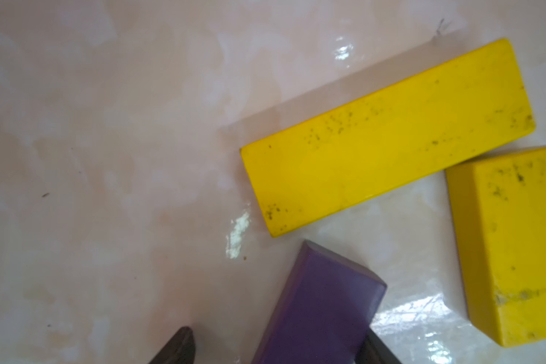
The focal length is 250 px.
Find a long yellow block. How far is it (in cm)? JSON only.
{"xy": [385, 135], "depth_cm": 7.7}
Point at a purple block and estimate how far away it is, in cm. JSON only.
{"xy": [313, 326], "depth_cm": 7.9}
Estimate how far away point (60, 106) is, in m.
0.091
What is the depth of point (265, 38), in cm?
9.0
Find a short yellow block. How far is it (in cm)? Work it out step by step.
Pixel: (516, 245)
Edges: (503, 154), (534, 342)
Apparent size = sqrt((534 - 503)^2 + (342 - 154)^2) = 191 px
Physical size: about 5.9 cm
Depth = focal length * physical size / apparent size = 250 * 5.9 / 191 = 7.7 cm
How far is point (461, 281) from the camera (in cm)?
9.5
